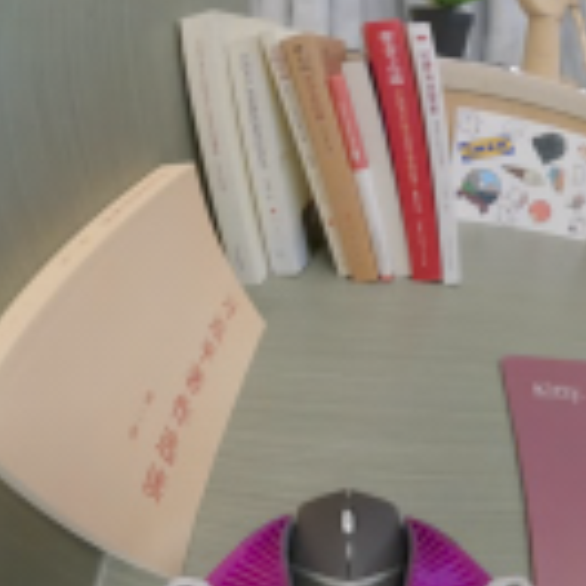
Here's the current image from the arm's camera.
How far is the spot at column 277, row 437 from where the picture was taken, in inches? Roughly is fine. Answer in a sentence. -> The depth of the spot at column 277, row 437 is 9 inches.
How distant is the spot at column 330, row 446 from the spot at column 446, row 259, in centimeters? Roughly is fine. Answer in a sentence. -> The Euclidean distance from the spot at column 446, row 259 to the spot at column 330, row 446 measures 20 centimeters.
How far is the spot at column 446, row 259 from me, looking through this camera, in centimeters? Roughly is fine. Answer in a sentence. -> Looking through the camera, the spot at column 446, row 259 is about 34 centimeters away.
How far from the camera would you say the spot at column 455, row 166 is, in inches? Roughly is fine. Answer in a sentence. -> Looking through the camera, the spot at column 455, row 166 is about 17 inches away.
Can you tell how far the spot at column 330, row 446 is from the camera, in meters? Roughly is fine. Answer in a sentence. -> Relative to the camera, the spot at column 330, row 446 sits at a depth of 0.23 meters.
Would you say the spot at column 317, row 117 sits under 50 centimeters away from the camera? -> yes
